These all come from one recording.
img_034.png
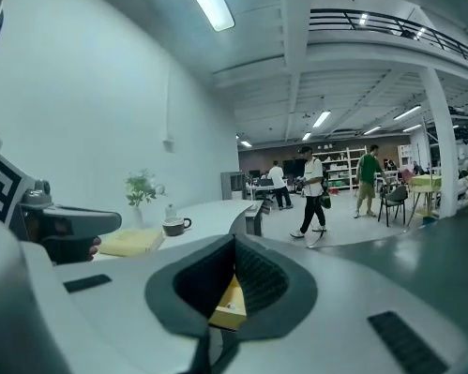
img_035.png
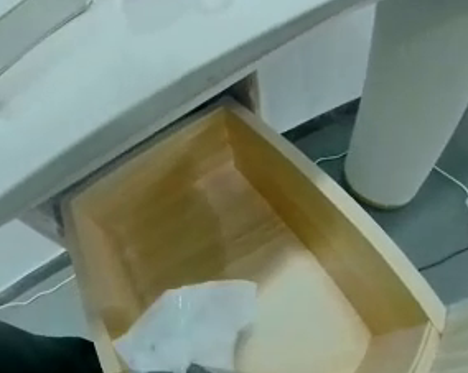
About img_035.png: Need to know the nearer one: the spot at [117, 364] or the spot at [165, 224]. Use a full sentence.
Comparing the spot at [117, 364] with the spot at [165, 224], the nearer to the camera is the spot at [117, 364].

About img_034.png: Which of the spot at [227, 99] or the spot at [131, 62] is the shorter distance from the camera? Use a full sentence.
Of the spot at [227, 99] and the spot at [131, 62], the lower depth value goes to the spot at [131, 62].

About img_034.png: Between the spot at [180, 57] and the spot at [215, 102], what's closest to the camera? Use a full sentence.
Between the spot at [180, 57] and the spot at [215, 102], the one that comes first in depth is the spot at [180, 57].

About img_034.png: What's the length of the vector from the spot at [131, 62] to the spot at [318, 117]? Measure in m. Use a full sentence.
The estimated distance from the spot at [318, 117] to the spot at [131, 62] is 3.8 meters.

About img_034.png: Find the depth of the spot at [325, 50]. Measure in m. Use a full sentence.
Along the camera's viewing axis, the spot at [325, 50] is 1.1 meters out.

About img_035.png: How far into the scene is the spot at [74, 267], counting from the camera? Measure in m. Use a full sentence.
In camera coordinates, the spot at [74, 267] has a depth of 0.2 meters.

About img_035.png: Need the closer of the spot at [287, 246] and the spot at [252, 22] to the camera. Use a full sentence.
Of the spot at [287, 246] and the spot at [252, 22], the shallower in depth is the spot at [252, 22].

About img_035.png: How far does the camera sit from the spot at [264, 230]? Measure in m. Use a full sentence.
The spot at [264, 230] lies at roughly 0.3 meters from the camera.

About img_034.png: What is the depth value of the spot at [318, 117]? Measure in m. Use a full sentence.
The z-distance from the camera to the spot at [318, 117] is 3.0 meters.

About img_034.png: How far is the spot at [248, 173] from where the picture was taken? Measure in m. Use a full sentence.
The photo places the spot at [248, 173] at a depth of 5.0 meters.

